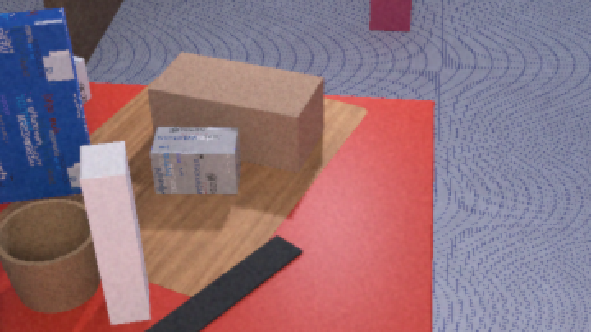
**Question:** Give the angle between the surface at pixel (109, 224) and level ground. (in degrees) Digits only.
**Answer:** 90

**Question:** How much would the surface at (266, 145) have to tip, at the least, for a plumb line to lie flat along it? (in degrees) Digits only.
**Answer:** 0

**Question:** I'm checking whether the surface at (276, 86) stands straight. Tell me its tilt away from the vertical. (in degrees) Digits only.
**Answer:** 90

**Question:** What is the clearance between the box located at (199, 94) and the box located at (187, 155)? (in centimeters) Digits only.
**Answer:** 0.9

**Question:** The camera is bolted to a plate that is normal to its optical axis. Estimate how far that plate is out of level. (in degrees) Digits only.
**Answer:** 53

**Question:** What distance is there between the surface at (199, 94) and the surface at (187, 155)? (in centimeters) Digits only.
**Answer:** 7.6

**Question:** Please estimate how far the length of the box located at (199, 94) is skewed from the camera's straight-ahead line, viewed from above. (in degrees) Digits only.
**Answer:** 69

